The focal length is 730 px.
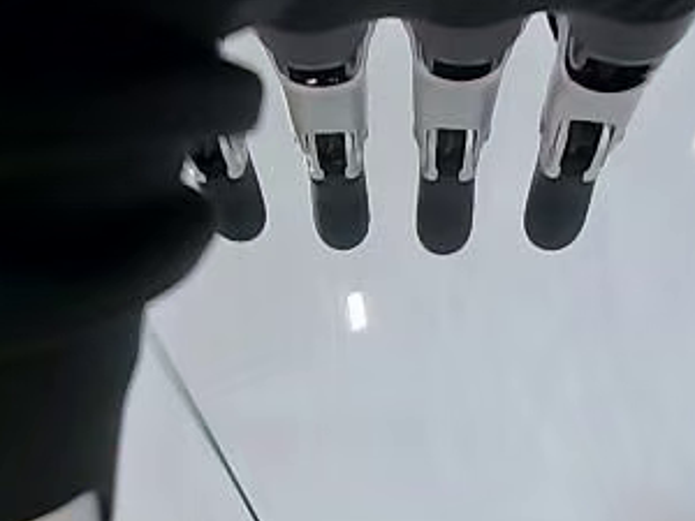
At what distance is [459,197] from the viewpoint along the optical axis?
0.636 ft

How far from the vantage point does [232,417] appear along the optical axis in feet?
2.181

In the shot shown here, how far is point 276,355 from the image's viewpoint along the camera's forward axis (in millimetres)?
651

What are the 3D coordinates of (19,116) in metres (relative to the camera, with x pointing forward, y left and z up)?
(0.053, 0.022, 0.009)

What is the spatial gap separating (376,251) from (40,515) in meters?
0.549

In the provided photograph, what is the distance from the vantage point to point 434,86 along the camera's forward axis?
18.0 cm

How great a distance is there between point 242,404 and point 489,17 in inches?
23.51

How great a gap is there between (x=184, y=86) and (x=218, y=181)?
117 mm

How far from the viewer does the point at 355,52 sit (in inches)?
6.22

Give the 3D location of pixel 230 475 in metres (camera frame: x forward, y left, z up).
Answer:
(0.588, 0.098, -0.177)

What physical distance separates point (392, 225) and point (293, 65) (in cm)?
45.7

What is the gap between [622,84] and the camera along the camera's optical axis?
0.139 meters

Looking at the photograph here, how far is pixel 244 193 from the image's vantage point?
0.193 meters

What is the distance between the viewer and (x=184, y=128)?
6.6cm

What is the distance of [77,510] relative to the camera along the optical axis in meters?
0.076

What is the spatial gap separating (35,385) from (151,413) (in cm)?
61.1

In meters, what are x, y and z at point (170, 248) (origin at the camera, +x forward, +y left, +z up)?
(0.068, 0.016, 0.001)
